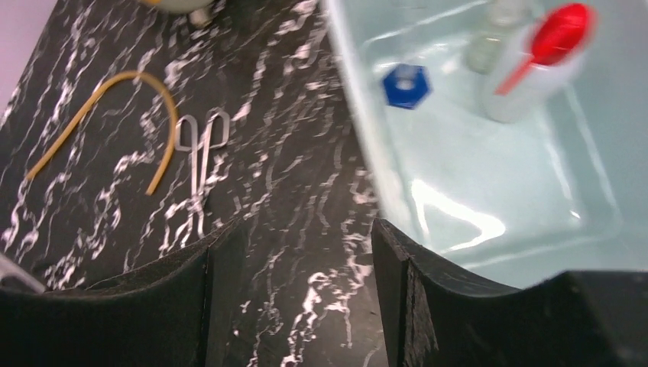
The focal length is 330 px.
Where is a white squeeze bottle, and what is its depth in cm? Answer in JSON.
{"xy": [541, 61], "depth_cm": 24.3}
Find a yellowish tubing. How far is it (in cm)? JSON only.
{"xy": [124, 76], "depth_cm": 47.4}
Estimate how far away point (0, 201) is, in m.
0.509
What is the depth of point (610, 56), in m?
0.256
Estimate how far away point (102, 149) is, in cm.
47.5
